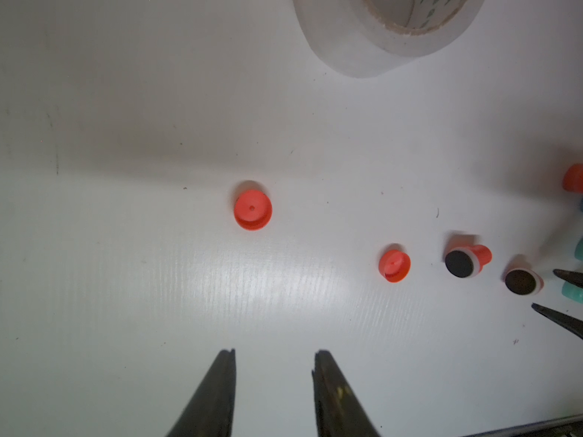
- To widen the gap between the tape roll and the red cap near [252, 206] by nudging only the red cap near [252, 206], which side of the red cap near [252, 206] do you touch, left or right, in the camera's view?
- right
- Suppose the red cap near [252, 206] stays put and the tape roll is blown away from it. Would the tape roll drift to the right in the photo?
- yes
